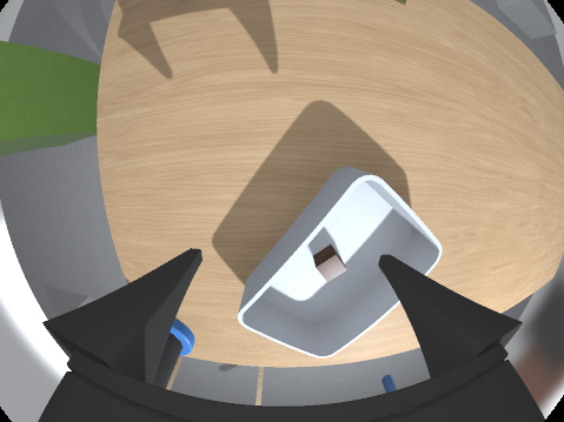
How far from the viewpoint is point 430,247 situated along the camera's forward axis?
0.581 feet

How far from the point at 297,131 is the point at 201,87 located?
4.07 inches

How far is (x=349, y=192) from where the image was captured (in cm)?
14.5

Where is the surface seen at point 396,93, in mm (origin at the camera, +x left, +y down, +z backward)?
(-117, -119, -171)

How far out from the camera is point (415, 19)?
0.454 ft

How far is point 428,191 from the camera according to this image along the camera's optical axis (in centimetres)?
20.2

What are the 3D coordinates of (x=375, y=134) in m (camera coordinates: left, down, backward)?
(-0.091, -0.075, -0.185)

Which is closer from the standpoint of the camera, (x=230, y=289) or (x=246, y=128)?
(x=246, y=128)

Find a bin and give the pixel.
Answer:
(356, 293)

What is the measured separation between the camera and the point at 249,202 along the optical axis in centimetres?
20.7

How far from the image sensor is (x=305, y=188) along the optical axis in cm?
20.2

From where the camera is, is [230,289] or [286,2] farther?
[230,289]

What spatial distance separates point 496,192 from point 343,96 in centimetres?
27.4

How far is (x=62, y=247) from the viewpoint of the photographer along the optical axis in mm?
1265

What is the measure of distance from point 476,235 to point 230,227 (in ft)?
1.12

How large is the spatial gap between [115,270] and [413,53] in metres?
1.99

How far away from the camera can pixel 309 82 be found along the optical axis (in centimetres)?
17.1

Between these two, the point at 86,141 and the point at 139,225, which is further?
the point at 86,141

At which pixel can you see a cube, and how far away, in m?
(329,263), 0.198 m
